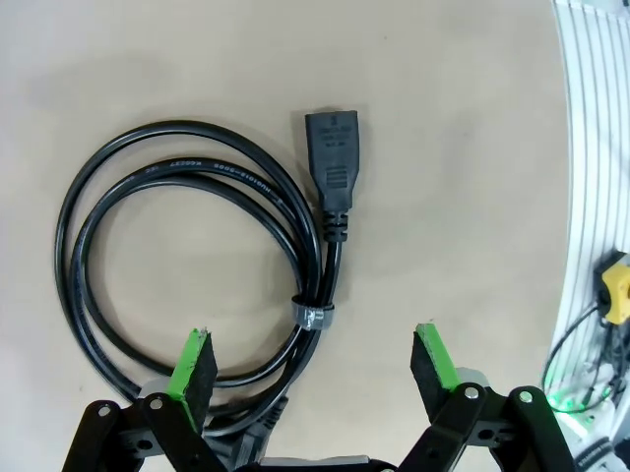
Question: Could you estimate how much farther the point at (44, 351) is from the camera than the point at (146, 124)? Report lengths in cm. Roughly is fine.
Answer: 3 cm

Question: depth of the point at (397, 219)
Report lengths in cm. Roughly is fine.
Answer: 18 cm

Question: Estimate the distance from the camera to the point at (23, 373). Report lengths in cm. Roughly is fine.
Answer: 18 cm

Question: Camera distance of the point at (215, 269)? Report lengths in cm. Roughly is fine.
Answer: 18 cm

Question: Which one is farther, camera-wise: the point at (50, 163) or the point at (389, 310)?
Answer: the point at (389, 310)

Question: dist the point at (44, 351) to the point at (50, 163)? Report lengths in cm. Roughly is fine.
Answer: 12 cm

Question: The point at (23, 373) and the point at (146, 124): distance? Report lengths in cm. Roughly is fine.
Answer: 20 cm

